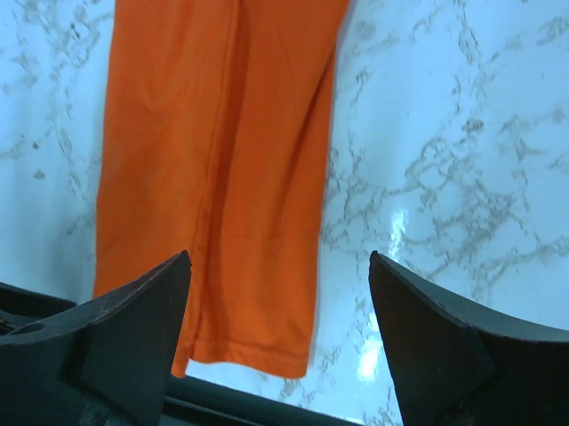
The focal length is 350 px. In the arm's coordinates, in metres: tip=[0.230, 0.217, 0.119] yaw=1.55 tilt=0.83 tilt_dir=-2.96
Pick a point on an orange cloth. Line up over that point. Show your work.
Orange cloth: at (218, 106)
Spot straight below the gripper: (309, 234)
Offset right in the image ≈ -0.060 m
Offset up in the image ≈ 0.089 m
Image right, in the arm's axes = (cos(yaw), sin(yaw)) = (cos(1.55), sin(1.55)) = (0.021, 1.000)
Image up, in the arm's axes = (-sin(yaw), cos(yaw)) = (-1.000, 0.021)
Move = offset right × image right + offset up × image up = -0.060 × (0.021, 1.000) + 0.089 × (-1.000, 0.021) = (-0.090, -0.058) m
Goal = tip + move = (0.230, 0.217) + (-0.090, -0.058) = (0.140, 0.159) m
Distance to move = √((-0.090)² + (-0.058)²) = 0.107 m
Lined up before the move (within 0.02 m)? 0.107 ≥ 0.02, so no
